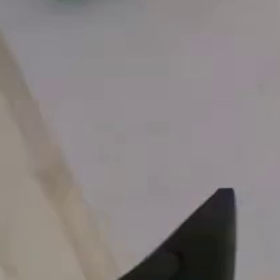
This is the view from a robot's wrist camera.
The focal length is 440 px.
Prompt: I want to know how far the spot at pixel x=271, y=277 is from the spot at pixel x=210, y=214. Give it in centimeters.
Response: 26.2 centimeters

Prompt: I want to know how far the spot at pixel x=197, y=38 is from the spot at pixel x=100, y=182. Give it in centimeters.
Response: 11.6 centimeters

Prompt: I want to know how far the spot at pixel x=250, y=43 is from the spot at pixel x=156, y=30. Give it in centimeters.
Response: 6.4 centimeters

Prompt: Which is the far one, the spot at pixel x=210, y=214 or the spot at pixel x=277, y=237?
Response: the spot at pixel x=277, y=237

